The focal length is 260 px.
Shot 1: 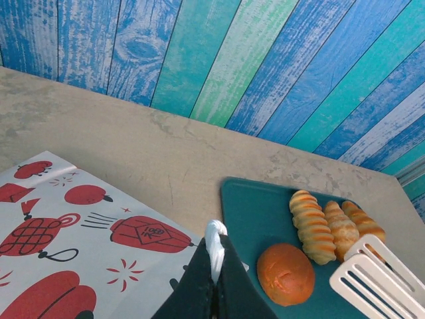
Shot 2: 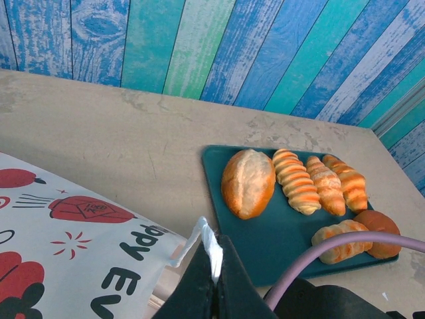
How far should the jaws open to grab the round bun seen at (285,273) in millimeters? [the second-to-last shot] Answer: 88
